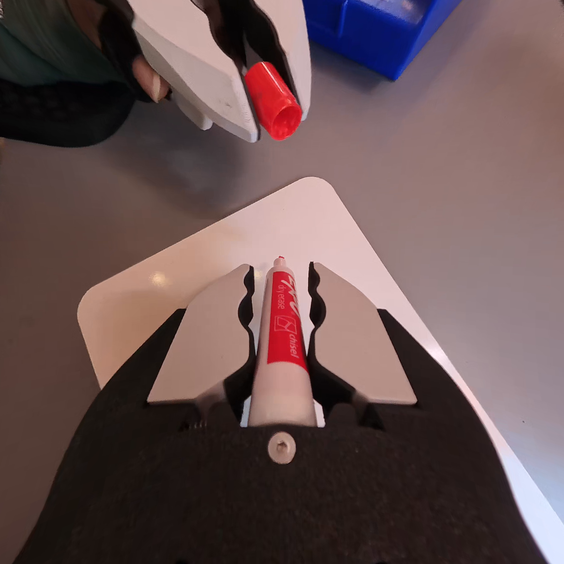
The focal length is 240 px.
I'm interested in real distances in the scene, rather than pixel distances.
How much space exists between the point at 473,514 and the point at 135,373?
82 millimetres

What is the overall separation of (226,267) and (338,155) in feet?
0.45

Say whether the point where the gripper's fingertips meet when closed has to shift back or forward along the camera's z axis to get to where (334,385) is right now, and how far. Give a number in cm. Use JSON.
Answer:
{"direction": "back", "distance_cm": 7.7}

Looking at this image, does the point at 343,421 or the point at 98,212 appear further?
the point at 98,212

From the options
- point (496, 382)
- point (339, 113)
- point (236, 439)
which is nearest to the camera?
point (236, 439)

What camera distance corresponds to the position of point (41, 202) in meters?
0.21

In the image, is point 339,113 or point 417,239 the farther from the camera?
point 339,113

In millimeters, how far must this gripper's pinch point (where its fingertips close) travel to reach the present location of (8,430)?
231

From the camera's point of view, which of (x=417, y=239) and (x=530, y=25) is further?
(x=530, y=25)

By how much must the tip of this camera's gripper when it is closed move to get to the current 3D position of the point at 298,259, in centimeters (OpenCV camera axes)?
(1.4, -0.9, 4.4)

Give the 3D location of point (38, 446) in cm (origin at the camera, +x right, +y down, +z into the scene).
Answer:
(-17.3, 11.7, 16.8)

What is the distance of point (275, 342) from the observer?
7.7 cm

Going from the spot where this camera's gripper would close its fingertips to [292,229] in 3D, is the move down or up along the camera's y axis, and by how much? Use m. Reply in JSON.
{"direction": "up", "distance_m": 0.035}

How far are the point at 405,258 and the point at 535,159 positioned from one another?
142 mm

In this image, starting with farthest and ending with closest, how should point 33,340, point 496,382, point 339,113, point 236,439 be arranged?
point 339,113
point 33,340
point 496,382
point 236,439

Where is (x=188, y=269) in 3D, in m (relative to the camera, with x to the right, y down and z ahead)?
(-0.075, -0.010, 0.191)

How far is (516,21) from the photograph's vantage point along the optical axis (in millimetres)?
231

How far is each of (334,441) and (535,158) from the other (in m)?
0.28

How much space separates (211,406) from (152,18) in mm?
134

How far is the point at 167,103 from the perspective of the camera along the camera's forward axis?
23.0cm

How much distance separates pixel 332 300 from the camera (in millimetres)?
98

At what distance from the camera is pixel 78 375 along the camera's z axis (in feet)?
0.58

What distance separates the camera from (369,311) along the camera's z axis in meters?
0.09

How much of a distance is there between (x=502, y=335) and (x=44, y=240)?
371mm

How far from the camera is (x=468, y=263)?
18.2 centimetres

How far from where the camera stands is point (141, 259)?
19.6 cm

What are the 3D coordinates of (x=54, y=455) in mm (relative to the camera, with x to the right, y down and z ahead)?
(-160, 122, 166)
